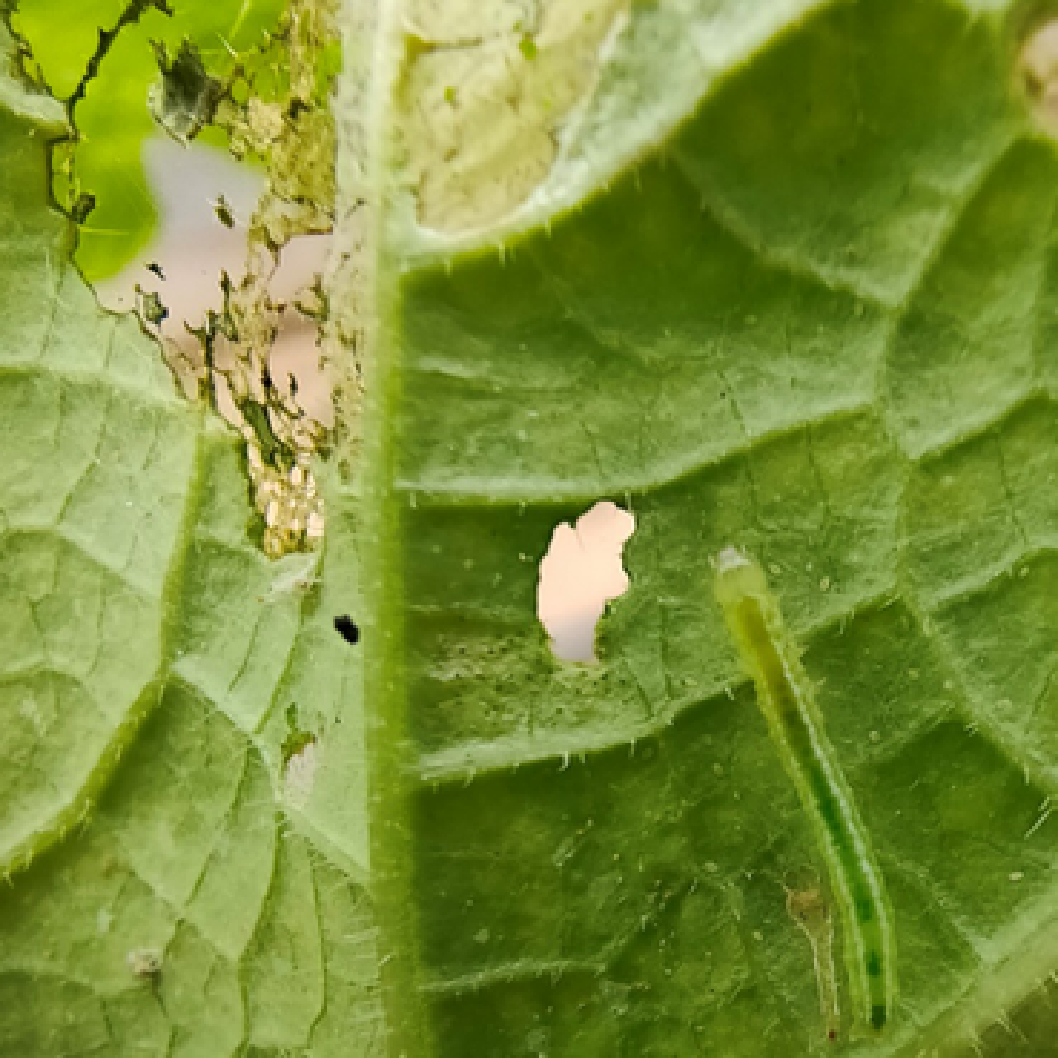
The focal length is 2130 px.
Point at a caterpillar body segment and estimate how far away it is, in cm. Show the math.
Pixel: (815, 778)
Opposite edges: (735, 549), (884, 1025)
Apparent size = sqrt((884 - 735)^2 + (1025 - 549)^2) = 499 px
True size ≈ 1.8 cm
Distance from the camera = focal length * true size / apparent size = 2130 * 1.8 / 499 = 7.7 cm
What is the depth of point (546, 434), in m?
0.074
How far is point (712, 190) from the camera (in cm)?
7.2
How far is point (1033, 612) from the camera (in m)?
0.076
